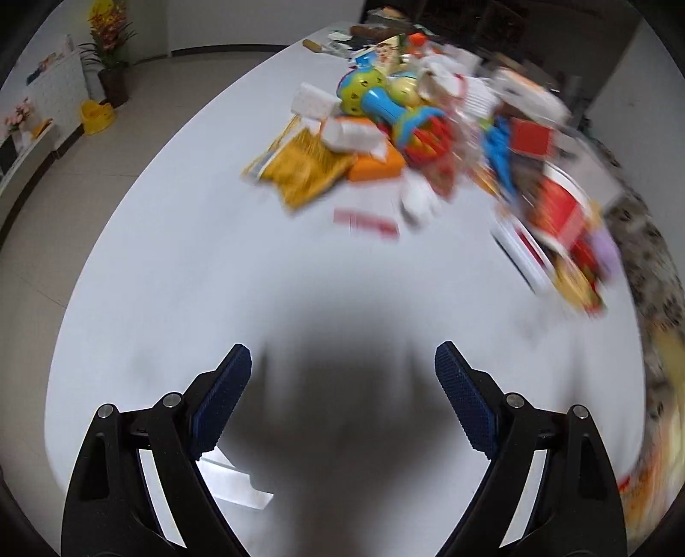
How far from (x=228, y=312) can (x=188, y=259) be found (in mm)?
52

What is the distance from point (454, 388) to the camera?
0.309ft

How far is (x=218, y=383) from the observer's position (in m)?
0.081

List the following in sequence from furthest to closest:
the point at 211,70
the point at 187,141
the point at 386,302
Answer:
the point at 211,70 → the point at 187,141 → the point at 386,302

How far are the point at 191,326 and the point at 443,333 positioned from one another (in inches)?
6.69

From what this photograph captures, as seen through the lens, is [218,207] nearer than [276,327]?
No

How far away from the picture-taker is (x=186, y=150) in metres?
0.207

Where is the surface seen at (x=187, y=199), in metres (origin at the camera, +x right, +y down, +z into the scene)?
(-0.130, -0.065, 0.183)

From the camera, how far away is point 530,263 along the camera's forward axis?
209mm

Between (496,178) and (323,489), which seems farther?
(496,178)

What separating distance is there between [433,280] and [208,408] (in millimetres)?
172

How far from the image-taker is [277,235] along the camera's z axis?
184 mm

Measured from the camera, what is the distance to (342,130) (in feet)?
0.590

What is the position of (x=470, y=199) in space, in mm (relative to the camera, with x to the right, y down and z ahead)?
(134, -85, 250)

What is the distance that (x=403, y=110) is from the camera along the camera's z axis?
0.216 meters

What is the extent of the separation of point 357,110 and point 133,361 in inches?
12.10

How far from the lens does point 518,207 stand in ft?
0.764

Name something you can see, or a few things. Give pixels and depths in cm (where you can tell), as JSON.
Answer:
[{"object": "red-and-white wrapper", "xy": [368, 223], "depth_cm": 20.5}, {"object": "white table", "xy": [206, 257], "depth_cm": 16.5}, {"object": "patterned sofa", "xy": [651, 274]}]
